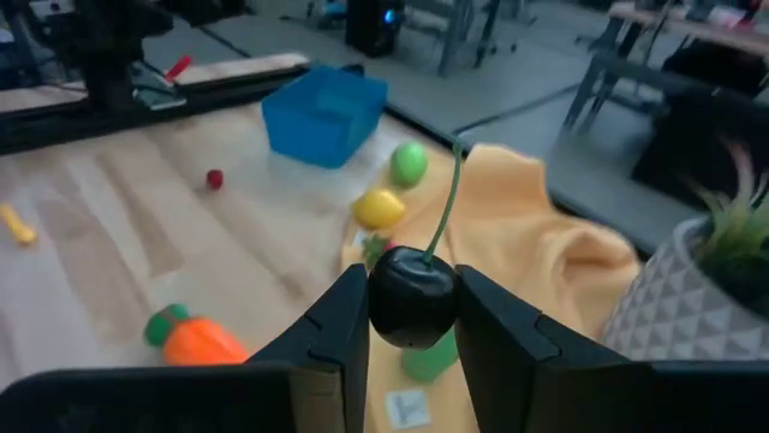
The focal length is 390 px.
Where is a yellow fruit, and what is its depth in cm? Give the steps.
Pixel: (377, 208)
Edges: (362, 225), (393, 194)
Span in pixels = √((393 − 362)² + (225 − 194)²) = 44 px
Actual span ≈ 4.8 cm
Distance from the camera = focal length × actual span ÷ span in pixels = 390 × 4.8 ÷ 44 = 42.5 cm
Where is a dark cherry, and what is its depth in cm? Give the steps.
Pixel: (412, 294)
Edges: (412, 248), (412, 348)
Span in pixels = 348 − 248 = 100 px
Actual span ≈ 2.6 cm
Distance from the camera = focal length × actual span ÷ span in pixels = 390 × 2.6 ÷ 100 = 10.1 cm
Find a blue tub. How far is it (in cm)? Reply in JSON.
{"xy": [340, 102], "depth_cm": 66.5}
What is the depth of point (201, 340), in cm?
27.0
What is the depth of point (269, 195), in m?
0.465
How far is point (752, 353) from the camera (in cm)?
23.8
